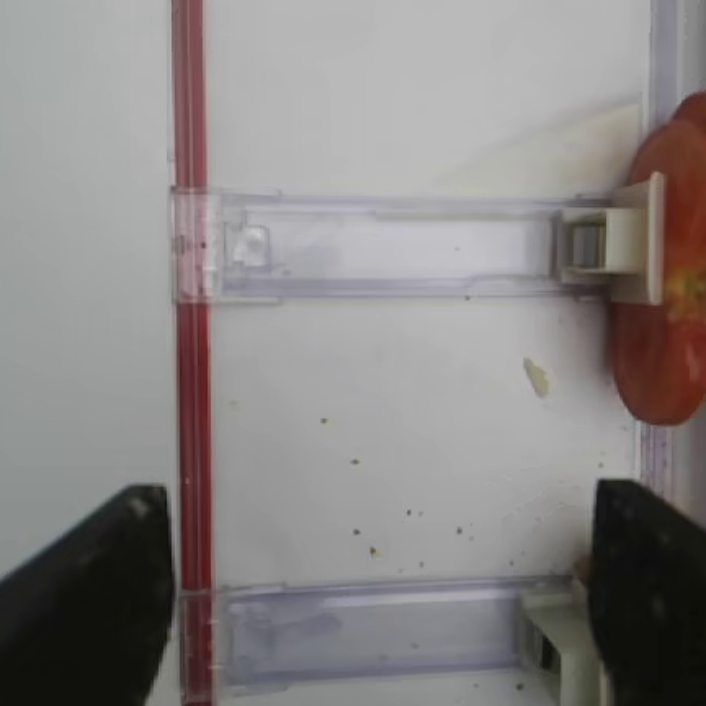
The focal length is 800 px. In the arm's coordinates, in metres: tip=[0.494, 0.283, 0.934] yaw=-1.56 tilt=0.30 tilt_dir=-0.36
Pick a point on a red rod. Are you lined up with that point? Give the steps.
Red rod: pixel (188, 64)
Where the gripper would land: (324, 390)
Error right in the picture ≈ -0.044 m
Error up in the picture ≈ 0.110 m
Picture right, in the arm's axes = (cos(yaw), sin(yaw)) = (cos(-1.56), sin(-1.56)) = (0.011, -1.000)
Picture up, in the arm's axes = (-sin(yaw), cos(yaw)) = (1.000, 0.011)
Move = error right * picture right + error up * picture up = -0.044 * (0.011, -1.000) + 0.110 * (1.000, 0.011) = (0.110, 0.045) m
Target = tip + move = (0.494, 0.283) + (0.110, 0.045) = (0.604, 0.328) m
Distance to move = sqrt(0.110^2 + 0.045^2) = 0.119 m
Lined up (within 0.02 m)? 0.119 >= 0.02, so no
